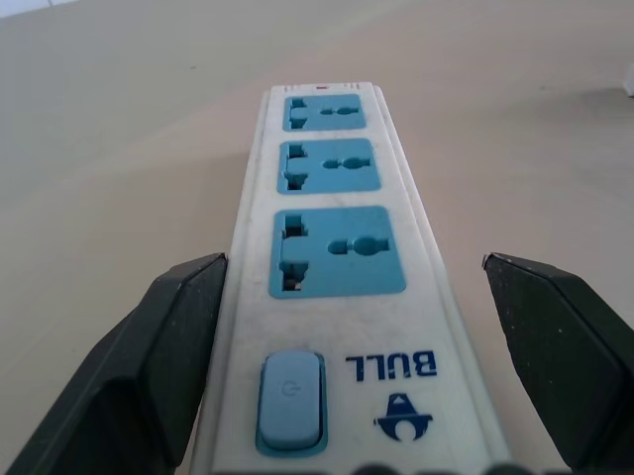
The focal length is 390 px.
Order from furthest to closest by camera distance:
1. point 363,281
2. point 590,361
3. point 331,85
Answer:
1. point 331,85
2. point 363,281
3. point 590,361

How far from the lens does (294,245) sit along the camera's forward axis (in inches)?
4.02

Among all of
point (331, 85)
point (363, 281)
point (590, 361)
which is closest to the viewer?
point (590, 361)

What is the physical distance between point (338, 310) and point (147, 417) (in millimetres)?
42

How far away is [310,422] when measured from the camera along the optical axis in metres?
0.067

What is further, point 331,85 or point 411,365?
point 331,85

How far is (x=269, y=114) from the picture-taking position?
0.520 ft

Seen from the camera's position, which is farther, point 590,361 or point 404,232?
point 404,232

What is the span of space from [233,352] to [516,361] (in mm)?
62

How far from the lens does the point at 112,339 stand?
63 mm

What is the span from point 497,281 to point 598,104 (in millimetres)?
194

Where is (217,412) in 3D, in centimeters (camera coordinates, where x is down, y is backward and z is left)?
(3.2, -7.1, 1.8)

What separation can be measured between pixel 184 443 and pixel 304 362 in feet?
0.085

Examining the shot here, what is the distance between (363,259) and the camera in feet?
0.322

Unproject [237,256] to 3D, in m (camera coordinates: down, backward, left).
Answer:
(0.005, -0.099, 0.020)

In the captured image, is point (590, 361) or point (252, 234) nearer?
point (590, 361)

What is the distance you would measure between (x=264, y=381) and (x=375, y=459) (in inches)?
0.93

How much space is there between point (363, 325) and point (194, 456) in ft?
0.132

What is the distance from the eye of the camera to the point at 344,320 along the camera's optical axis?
0.276 feet

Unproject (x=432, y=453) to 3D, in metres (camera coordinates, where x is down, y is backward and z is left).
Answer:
(0.036, -0.065, -0.019)

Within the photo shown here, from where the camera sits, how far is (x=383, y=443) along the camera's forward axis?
0.066 m

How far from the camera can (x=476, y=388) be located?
0.073 m

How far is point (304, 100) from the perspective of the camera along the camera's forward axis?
0.166 meters
